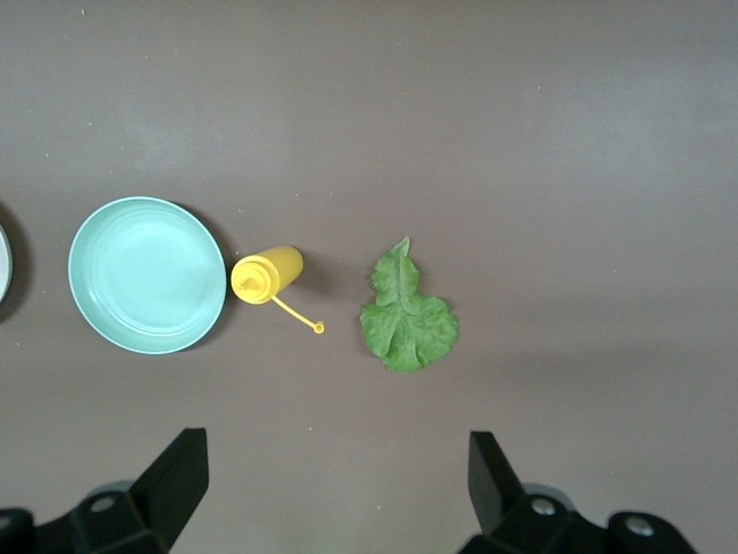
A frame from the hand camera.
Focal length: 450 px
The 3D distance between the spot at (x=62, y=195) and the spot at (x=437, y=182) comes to 18.6in.
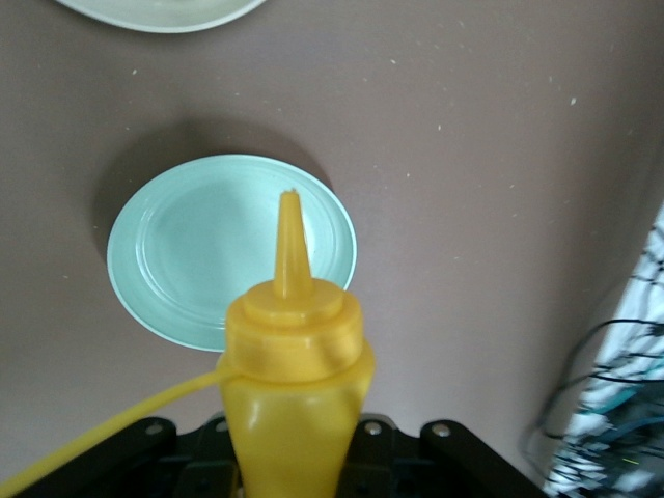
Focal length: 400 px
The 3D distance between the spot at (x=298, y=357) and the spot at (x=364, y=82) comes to 9.9in.
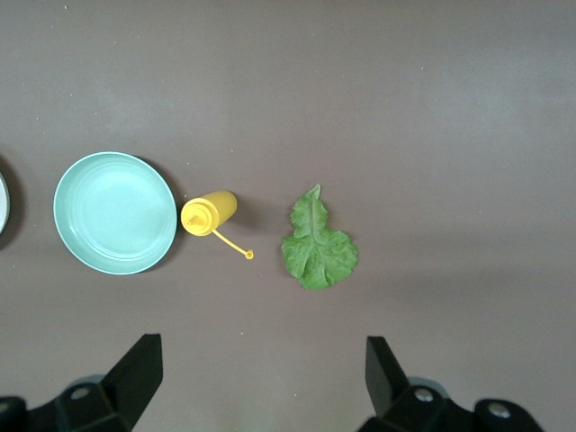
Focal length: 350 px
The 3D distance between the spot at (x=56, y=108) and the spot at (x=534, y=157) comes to 29.7in.
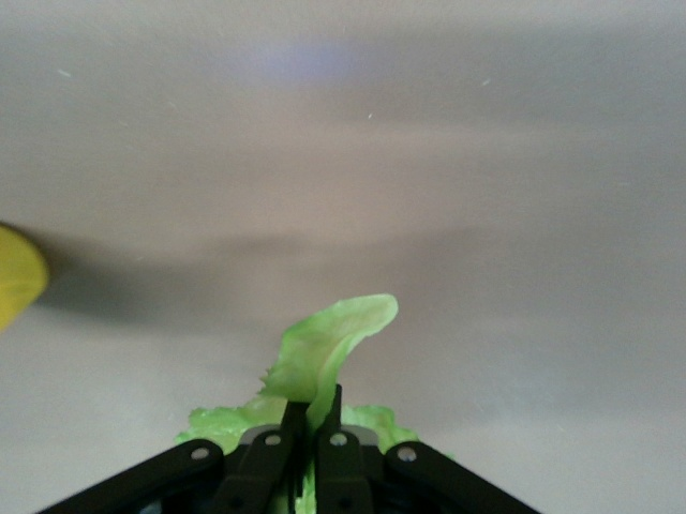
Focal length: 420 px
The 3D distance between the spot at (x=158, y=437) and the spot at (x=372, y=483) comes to 9.1in.
